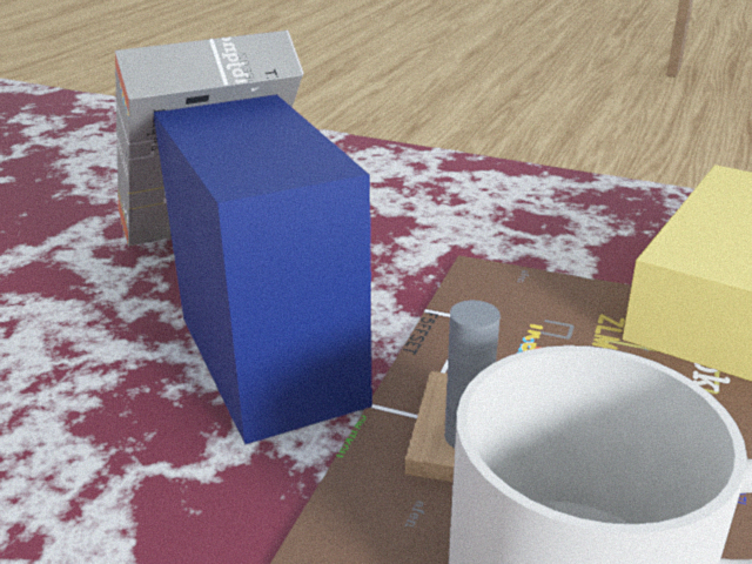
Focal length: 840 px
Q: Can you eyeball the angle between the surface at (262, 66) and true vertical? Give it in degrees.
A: 50 degrees
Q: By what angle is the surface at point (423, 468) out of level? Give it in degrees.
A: 89 degrees
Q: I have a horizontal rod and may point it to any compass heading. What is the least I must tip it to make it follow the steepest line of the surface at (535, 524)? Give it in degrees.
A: 90 degrees
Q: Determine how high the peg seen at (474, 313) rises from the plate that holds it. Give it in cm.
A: 6 centimeters
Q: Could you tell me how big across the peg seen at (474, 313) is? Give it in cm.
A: 2 centimeters
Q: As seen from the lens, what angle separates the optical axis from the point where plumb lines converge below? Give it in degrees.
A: 59 degrees
